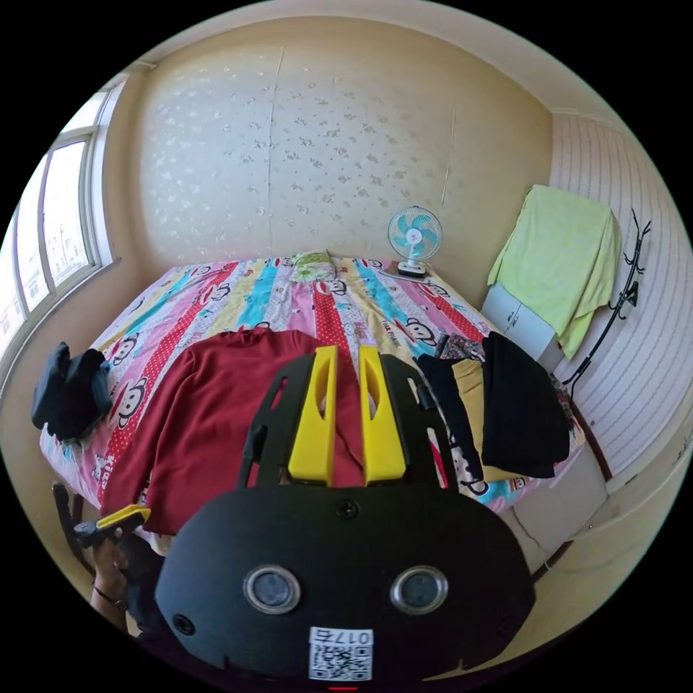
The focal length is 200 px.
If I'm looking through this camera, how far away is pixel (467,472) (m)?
0.388 m.
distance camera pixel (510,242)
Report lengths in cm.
133.7 cm.
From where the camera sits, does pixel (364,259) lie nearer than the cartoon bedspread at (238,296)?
Nope.
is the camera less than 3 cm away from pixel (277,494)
Nope.
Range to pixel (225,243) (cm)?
124.0 cm.
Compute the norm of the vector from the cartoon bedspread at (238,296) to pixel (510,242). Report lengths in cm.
222.7 cm.
